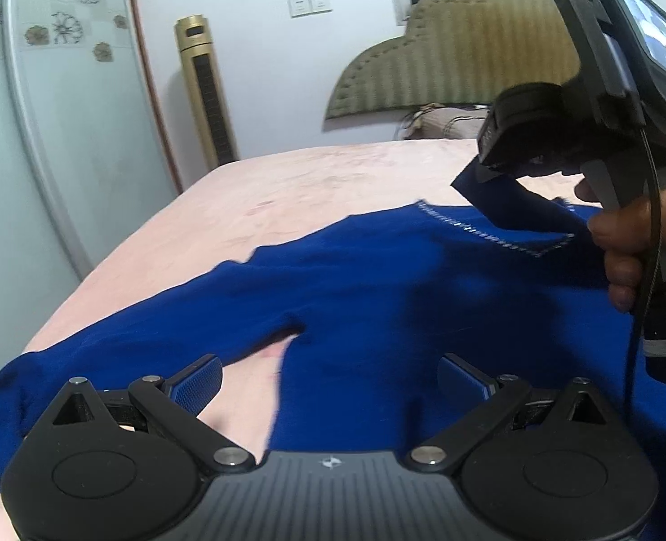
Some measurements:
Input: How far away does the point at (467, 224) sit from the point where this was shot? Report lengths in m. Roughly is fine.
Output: 0.34 metres.
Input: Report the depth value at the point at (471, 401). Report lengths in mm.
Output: 104 millimetres.
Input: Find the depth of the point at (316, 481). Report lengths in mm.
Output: 52 millimetres.
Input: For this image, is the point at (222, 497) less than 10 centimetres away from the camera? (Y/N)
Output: Y.
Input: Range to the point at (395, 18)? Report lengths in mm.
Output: 1138 millimetres.
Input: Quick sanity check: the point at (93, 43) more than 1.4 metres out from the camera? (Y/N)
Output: N.
